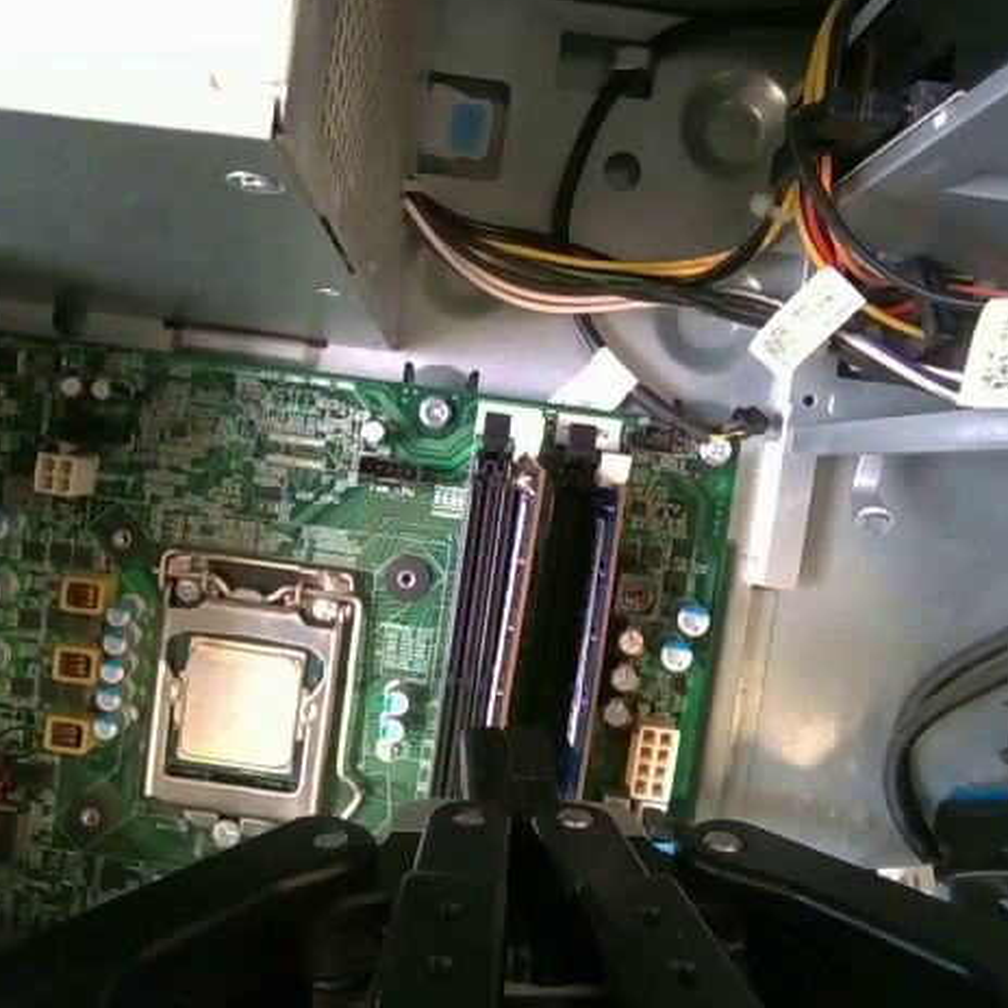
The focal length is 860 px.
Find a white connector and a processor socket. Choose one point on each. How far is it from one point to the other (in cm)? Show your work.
White connector: pixel (59, 474), depth ≈ 21.4 cm
Processor socket: pixel (257, 648), depth ≈ 22.0 cm
Difference across the image ≈ 6.6 cm
Depth difference = 22.0 - 21.4 = 0.6 cm
Total distance = √(difference across the image² + depth difference²) = √(6.6² + 0.6²) = 6.6 cm
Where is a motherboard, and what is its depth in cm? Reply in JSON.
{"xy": [118, 611], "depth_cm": 21.7}
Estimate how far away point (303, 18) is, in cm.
8.0
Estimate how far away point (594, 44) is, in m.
0.226
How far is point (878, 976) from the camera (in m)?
0.088
